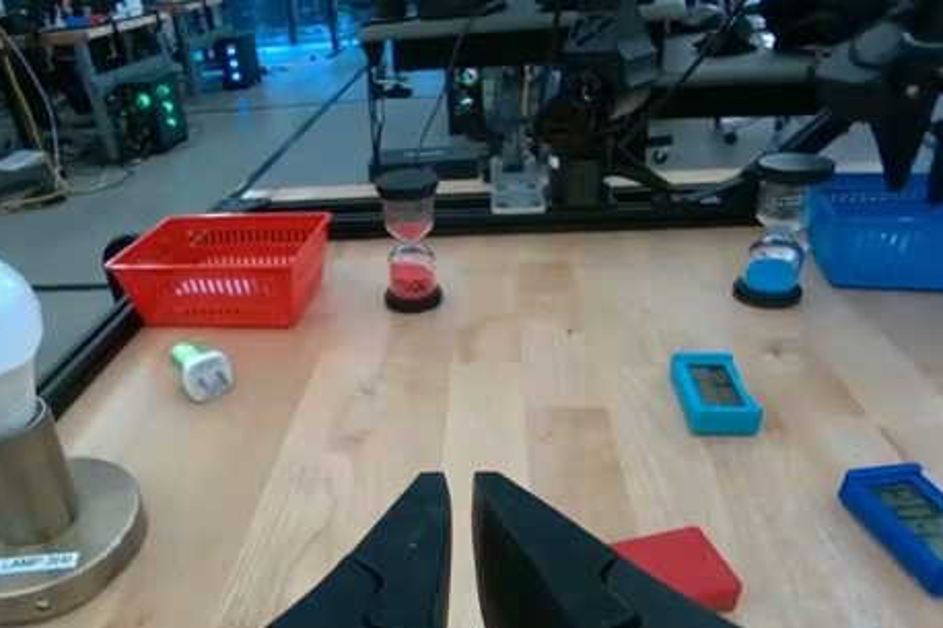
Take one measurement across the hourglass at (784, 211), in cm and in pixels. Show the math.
Physical size: about 10.2 cm
Edges: (761, 305), (798, 155)
Size in pixels = sqrt((798 - 761)^2 + (305 - 155)^2) = 154 px
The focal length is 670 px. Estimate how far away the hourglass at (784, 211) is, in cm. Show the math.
Depth = focal length * physical size / size in pixels = 670 * 10.2 / 154 = 44.4 cm
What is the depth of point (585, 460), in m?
0.358
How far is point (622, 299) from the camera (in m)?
0.506
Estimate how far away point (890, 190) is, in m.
0.508
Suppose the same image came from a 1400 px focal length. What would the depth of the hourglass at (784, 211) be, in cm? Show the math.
Depth = focal length * physical size / size in pixels = 1400 * 10.2 / 154 = 92.7 cm
